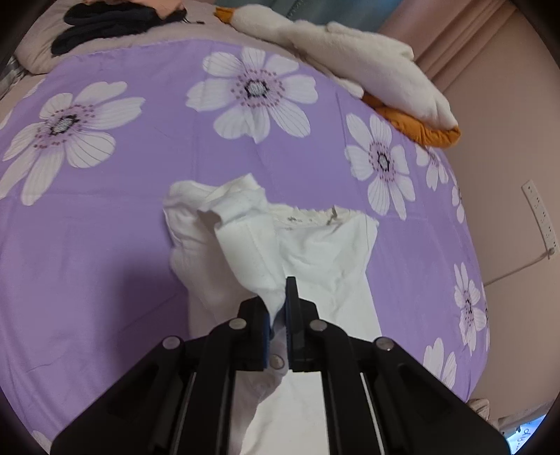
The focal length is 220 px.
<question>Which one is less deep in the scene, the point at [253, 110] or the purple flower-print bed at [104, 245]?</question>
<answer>That's the purple flower-print bed at [104, 245].</answer>
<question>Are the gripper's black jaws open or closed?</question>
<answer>The gripper looks closed, with its jaws together around part of the white cloth.</answer>
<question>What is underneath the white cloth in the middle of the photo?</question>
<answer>A purple floral sheet</answer>
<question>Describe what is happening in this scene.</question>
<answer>A black gripper is holding up a piece of white fabric over a bed covered with a purple sheet printed with white flowers. More fabric items, including white, orange and black ones, lie at the far end of the bed. A plain wall with a white power strip or outlet is on the right.</answer>
